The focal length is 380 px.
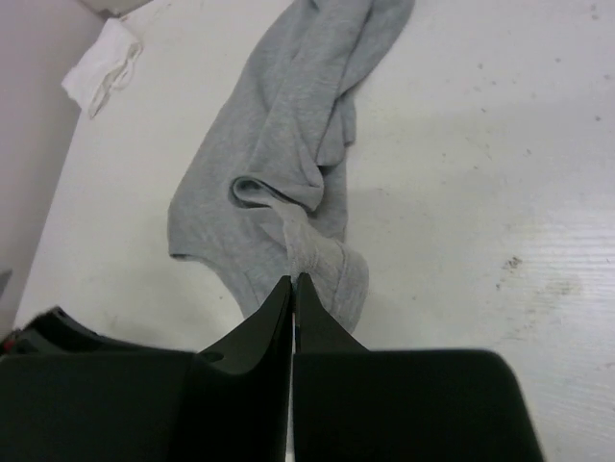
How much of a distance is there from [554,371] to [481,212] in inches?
4.27

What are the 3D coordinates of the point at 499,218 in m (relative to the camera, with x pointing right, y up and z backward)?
(0.130, 0.011, -0.258)

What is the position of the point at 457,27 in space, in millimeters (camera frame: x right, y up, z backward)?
(125, 173, -314)

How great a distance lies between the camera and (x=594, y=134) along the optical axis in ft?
0.789

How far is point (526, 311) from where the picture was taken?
235 mm

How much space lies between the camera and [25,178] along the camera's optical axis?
68.1 centimetres

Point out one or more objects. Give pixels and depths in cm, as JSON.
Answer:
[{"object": "white cloth", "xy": [101, 67], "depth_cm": 64.0}]

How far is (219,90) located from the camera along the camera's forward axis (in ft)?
1.541

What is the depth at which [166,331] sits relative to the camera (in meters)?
0.407

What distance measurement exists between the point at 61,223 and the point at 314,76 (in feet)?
1.648

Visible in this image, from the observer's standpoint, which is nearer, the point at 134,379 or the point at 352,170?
the point at 134,379

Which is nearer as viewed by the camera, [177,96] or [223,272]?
[223,272]

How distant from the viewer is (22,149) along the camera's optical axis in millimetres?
675

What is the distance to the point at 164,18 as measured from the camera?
0.603 meters

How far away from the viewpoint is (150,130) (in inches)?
21.11

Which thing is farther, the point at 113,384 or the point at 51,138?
the point at 51,138

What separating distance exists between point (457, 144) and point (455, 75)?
0.062m

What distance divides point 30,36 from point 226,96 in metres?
0.501
